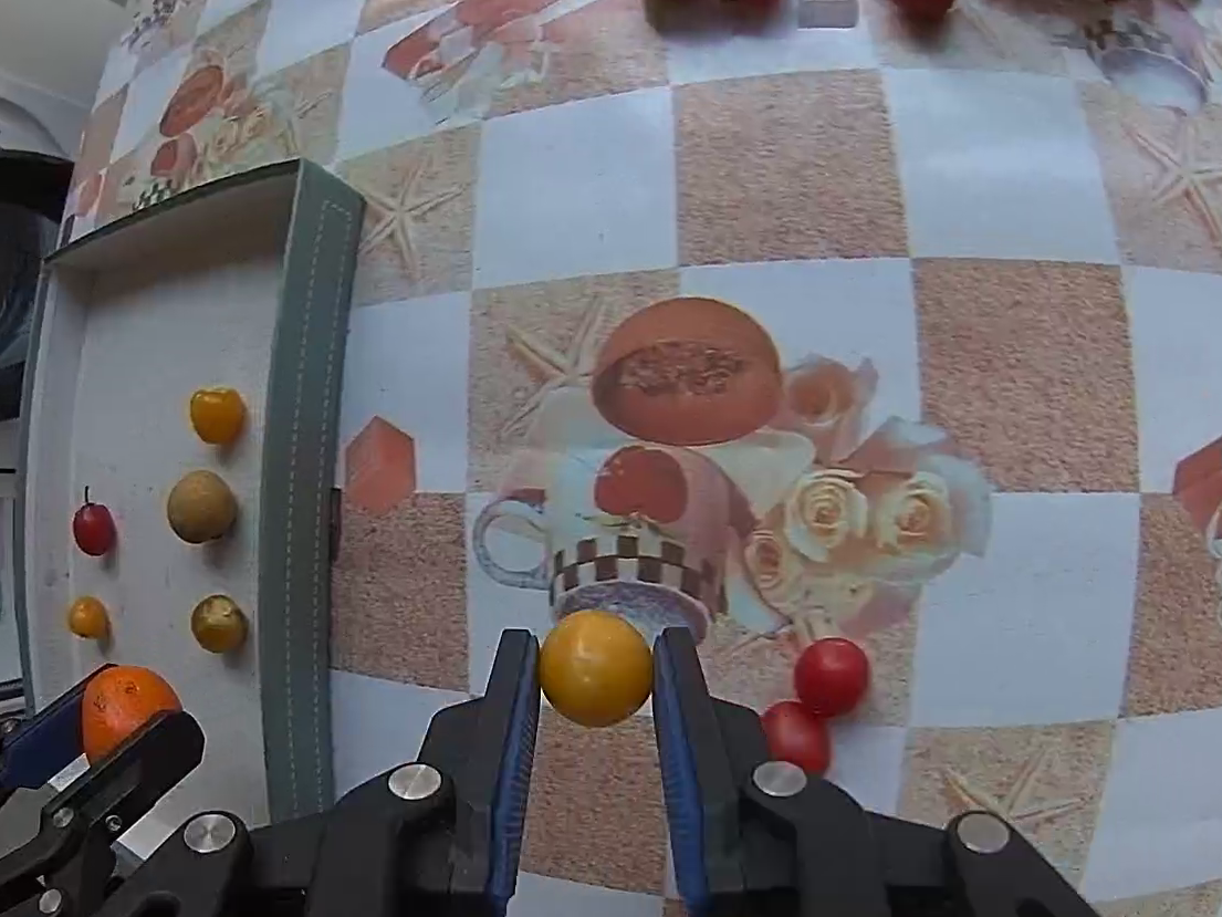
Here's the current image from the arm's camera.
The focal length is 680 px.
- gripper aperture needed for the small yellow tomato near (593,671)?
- 2.0 centimetres
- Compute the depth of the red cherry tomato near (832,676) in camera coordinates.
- 15.4 centimetres
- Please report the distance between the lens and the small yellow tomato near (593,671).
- 11.0 centimetres
